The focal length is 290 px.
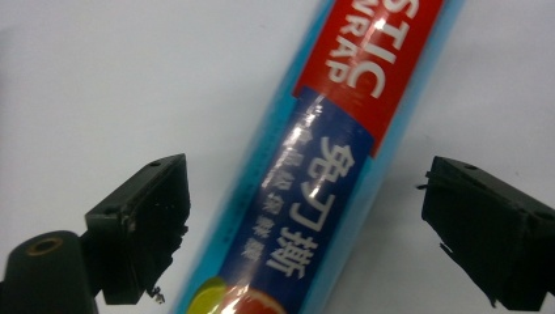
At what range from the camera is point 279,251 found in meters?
0.098

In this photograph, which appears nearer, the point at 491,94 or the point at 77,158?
the point at 491,94

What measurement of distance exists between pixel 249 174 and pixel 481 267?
7.5 cm

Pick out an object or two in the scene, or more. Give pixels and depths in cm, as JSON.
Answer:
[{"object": "roll", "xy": [321, 177], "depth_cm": 9.9}]

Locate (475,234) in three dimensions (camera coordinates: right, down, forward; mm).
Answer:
(50, 20, 71)

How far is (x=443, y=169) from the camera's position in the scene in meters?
0.080

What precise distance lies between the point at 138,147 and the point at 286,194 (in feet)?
0.468

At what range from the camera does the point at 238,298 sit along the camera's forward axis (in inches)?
3.82

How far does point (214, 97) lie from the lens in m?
0.188

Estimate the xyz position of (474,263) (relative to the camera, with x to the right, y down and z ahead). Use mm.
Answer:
(51, 28, 73)

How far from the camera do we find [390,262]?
0.140 meters

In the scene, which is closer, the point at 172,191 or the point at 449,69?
the point at 172,191

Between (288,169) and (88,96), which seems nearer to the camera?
(288,169)

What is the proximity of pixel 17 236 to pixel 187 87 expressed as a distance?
0.177 metres

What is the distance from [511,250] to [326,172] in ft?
0.173

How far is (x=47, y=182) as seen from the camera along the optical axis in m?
0.218

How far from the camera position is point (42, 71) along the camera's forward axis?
0.803 ft

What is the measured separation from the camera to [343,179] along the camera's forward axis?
100 millimetres
